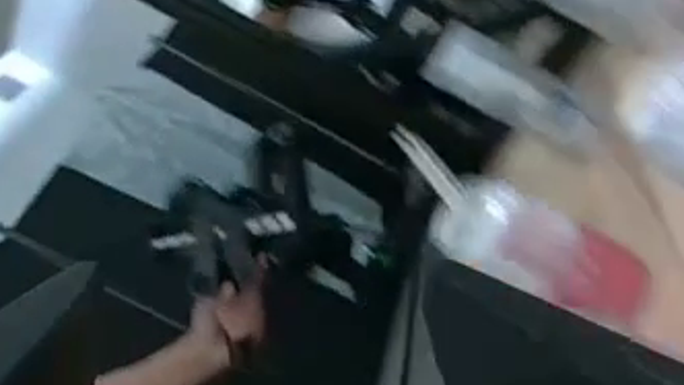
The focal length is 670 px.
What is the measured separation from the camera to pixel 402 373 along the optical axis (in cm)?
313.1

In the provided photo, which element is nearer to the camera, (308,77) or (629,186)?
(629,186)

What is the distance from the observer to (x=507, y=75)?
1.986 ft

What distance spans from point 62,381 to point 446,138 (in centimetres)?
75.7

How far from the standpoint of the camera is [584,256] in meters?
0.453

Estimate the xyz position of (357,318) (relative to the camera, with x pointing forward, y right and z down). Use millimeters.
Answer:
(3405, 62, 622)

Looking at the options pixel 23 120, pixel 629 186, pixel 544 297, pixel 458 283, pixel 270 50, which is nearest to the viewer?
pixel 458 283

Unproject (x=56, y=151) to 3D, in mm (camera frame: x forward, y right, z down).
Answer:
(2790, -1256, -182)

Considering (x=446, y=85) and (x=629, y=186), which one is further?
(x=446, y=85)

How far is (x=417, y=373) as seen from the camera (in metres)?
2.956

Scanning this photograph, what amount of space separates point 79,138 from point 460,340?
2.986 m

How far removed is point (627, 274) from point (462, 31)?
246 millimetres

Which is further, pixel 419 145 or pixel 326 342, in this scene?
pixel 326 342

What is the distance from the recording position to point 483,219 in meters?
0.442

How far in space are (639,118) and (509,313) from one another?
25.8 centimetres

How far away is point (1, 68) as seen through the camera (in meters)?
2.891

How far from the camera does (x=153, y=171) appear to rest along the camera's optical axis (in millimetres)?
2844

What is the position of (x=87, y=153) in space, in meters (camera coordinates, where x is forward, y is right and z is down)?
(2.811, -1.119, -0.173)

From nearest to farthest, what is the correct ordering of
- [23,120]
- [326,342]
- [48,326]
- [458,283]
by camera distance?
1. [48,326]
2. [458,283]
3. [23,120]
4. [326,342]

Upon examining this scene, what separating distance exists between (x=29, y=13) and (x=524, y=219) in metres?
2.976

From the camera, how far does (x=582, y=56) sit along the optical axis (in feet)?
2.347

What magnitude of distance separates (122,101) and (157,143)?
267 millimetres

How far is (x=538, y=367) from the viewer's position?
82mm
